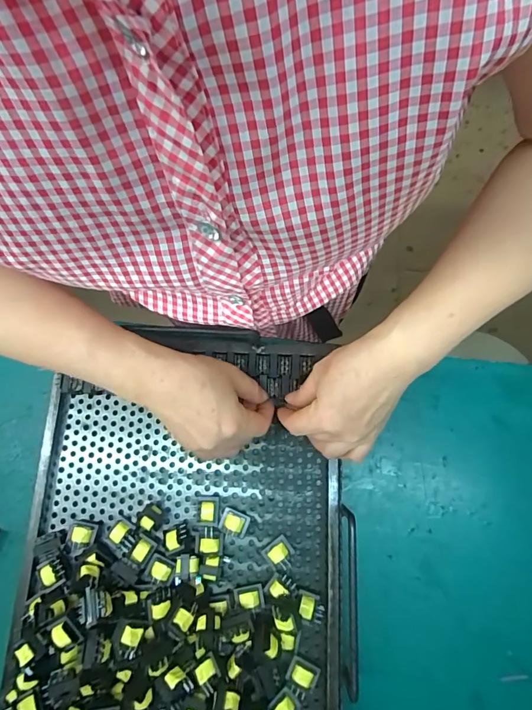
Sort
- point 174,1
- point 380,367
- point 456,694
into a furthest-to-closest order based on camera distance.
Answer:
point 456,694, point 380,367, point 174,1

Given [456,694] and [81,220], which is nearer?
[81,220]

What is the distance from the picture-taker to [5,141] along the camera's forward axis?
0.507ft

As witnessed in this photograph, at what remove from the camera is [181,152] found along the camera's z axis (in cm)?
15.9

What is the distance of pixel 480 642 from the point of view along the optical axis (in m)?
0.34

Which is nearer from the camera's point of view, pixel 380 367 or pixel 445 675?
pixel 380 367

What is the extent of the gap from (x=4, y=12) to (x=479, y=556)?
1.503 ft

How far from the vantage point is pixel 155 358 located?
29.4 cm

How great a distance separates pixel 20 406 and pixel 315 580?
33.0cm

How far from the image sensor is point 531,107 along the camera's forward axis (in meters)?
0.24

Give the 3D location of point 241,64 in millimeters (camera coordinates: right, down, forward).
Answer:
(-8, -100, 138)

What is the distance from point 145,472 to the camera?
1.245 feet

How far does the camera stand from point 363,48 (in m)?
0.14

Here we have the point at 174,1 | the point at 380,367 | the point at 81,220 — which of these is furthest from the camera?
the point at 380,367

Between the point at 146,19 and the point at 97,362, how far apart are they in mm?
211

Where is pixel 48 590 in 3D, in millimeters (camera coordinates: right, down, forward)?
(-185, 200, 341)

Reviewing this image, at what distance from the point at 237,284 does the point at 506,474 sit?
31.9cm

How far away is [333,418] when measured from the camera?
291 millimetres

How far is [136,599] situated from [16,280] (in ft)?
0.86

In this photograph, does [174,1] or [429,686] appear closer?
[174,1]

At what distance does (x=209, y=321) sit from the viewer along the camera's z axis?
0.29m

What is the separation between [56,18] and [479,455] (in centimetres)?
41.9

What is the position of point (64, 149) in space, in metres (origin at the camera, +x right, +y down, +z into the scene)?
(-0.077, -0.079, 0.155)
